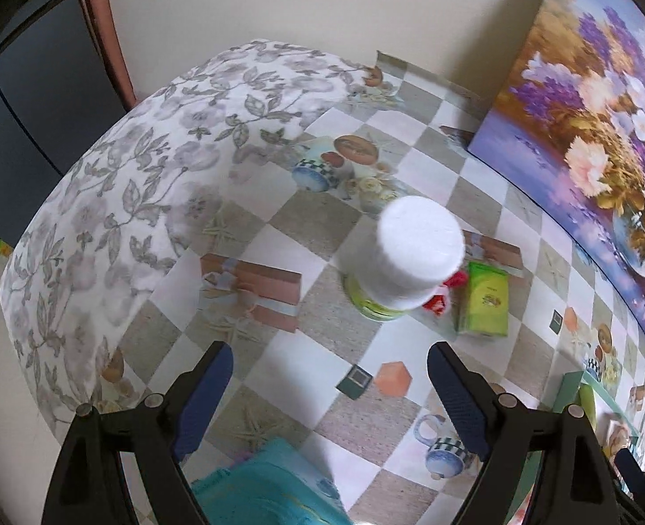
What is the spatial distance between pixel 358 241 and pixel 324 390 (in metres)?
0.132

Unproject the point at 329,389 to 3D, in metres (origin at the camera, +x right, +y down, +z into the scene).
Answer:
(0.005, 0.098, 0.195)

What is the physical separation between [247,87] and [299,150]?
0.562 ft

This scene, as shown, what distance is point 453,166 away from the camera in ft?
0.955

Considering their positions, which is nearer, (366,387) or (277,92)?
(366,387)

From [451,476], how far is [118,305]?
349 mm

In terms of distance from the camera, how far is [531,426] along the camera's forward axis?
0.166 feet

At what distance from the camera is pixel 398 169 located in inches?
11.08

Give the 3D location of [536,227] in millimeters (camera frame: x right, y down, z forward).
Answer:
(273, -48, 267)

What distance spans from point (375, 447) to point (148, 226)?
0.297 meters

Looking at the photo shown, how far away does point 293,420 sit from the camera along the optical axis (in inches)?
7.26

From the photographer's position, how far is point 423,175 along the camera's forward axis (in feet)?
0.920

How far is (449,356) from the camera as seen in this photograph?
92mm

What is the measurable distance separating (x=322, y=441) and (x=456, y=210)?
259mm

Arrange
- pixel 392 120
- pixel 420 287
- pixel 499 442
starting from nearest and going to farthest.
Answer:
pixel 499 442
pixel 420 287
pixel 392 120

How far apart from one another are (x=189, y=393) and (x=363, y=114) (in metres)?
0.353

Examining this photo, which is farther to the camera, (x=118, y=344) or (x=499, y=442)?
(x=118, y=344)

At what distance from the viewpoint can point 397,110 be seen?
0.327m

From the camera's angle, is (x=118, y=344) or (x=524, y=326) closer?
(x=118, y=344)

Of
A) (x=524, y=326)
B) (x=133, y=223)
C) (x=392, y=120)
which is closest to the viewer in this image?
(x=524, y=326)

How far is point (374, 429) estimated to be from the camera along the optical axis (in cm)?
18.4

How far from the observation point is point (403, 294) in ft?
0.484

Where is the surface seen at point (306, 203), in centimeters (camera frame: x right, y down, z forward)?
(-1.6, -5.7, 25.7)
